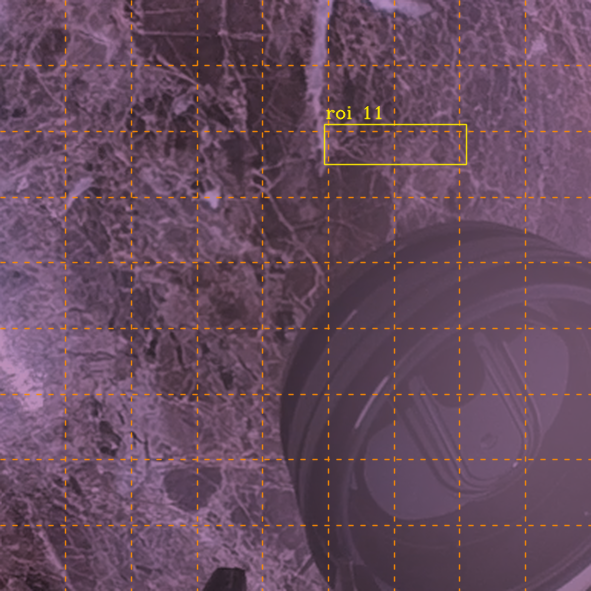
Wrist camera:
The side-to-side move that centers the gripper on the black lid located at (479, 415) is 41 mm to the right.
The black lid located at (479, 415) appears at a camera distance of 108 mm.
